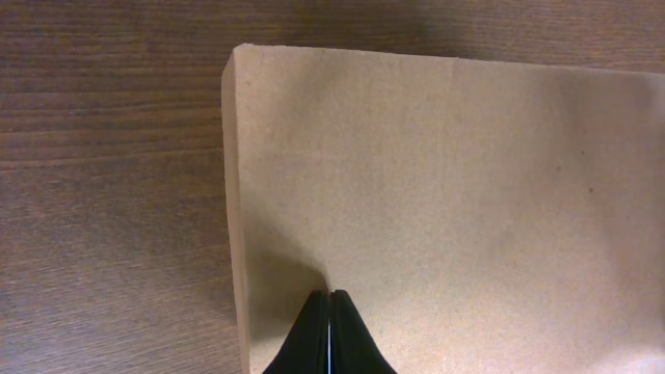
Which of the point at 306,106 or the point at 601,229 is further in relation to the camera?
the point at 601,229

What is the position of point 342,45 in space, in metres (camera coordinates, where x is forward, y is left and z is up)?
(0.200, -0.005, 0.085)

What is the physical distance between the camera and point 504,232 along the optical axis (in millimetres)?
125

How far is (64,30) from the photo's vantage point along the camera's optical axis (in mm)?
161

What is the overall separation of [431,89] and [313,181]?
0.05 m

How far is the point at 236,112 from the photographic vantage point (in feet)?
0.31

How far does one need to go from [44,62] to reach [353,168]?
16.4 cm

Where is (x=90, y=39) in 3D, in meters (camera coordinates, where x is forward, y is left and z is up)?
(0.164, 0.119, 0.073)

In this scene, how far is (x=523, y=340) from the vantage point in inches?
5.22

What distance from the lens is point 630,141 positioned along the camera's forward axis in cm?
14.5

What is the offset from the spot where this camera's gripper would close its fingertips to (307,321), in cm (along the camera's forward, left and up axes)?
(-2.2, 0.5, 0.4)

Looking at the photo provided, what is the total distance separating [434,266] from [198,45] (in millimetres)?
161

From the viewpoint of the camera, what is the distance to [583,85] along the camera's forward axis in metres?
0.13

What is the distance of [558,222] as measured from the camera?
0.441 feet

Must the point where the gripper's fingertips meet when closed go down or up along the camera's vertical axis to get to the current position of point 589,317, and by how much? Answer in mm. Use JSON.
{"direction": "down", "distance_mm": 22}

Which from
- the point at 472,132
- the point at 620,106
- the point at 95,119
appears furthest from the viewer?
the point at 95,119

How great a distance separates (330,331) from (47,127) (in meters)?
0.17

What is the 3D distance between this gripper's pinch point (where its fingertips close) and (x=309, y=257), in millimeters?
15

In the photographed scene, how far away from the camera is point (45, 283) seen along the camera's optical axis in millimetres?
168

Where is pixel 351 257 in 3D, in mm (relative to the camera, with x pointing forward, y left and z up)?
(105, -6, -22)

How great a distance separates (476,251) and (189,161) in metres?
0.15

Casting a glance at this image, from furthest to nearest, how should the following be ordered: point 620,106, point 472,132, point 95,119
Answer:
point 95,119 > point 620,106 > point 472,132

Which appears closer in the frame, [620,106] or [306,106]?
[306,106]

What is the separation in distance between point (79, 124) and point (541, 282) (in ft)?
0.73

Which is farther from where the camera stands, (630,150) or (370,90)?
(630,150)

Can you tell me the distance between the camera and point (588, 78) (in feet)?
0.44

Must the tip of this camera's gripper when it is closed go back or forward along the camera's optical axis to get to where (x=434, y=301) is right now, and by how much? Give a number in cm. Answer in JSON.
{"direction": "forward", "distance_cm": 2.1}
